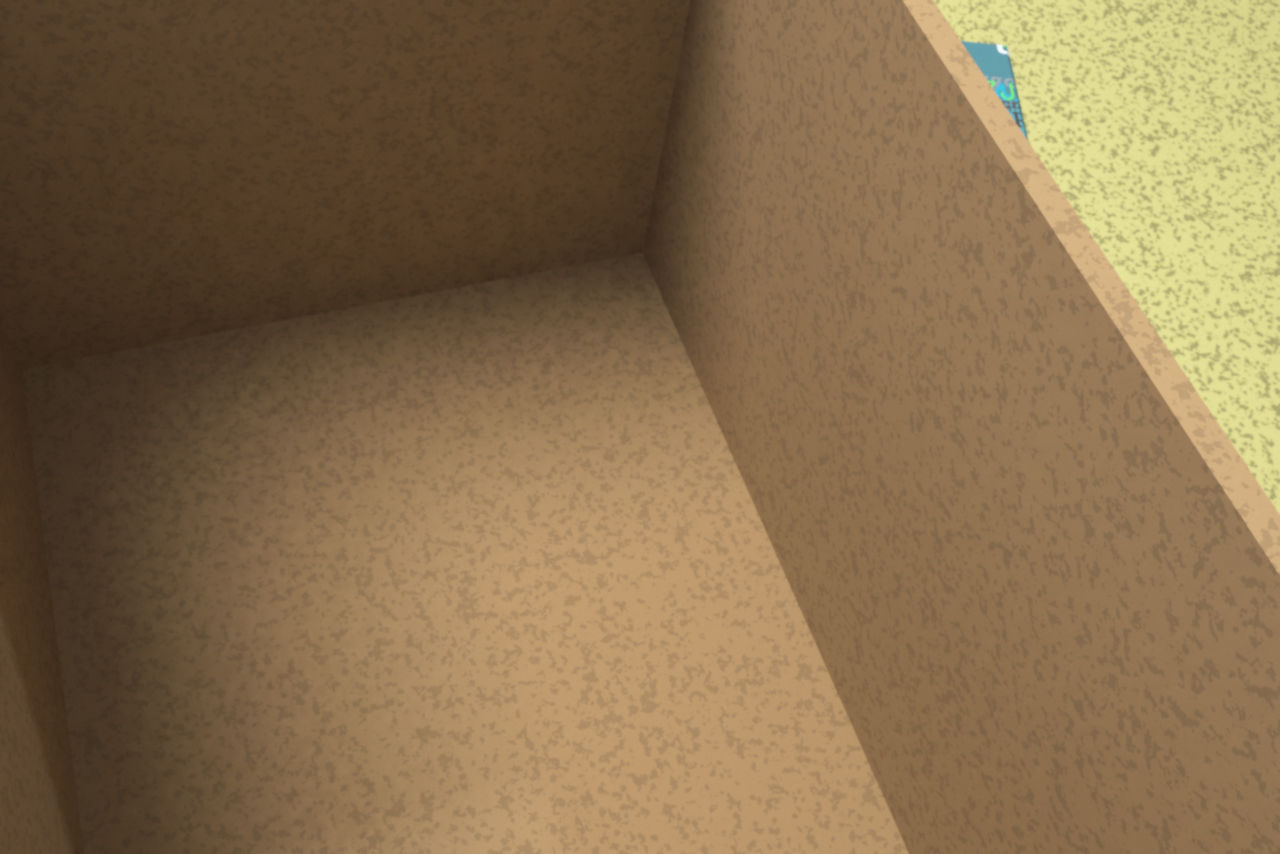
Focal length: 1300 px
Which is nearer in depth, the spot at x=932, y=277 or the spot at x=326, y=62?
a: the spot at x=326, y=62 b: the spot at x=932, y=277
b

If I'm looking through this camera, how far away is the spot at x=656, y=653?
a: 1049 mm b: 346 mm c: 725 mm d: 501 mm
b

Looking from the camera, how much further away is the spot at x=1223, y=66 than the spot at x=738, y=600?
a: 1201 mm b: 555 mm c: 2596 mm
a

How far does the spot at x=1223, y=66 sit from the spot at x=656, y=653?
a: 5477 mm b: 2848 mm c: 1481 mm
c

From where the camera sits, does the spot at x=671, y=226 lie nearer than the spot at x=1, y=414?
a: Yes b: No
b

